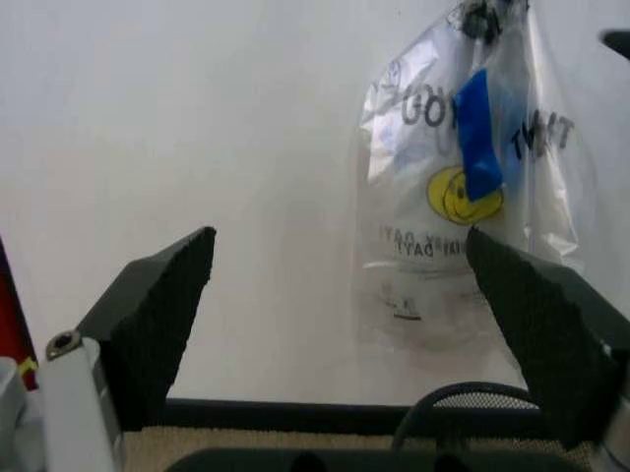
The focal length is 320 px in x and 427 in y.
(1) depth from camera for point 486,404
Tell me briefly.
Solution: 59.2 cm, roughly.
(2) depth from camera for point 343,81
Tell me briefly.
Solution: 45.5 cm, roughly.
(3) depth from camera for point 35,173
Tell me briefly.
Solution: 51.0 cm, roughly.
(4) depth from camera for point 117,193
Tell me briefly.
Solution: 51.4 cm, roughly.
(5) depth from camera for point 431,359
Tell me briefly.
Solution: 56.9 cm, roughly.
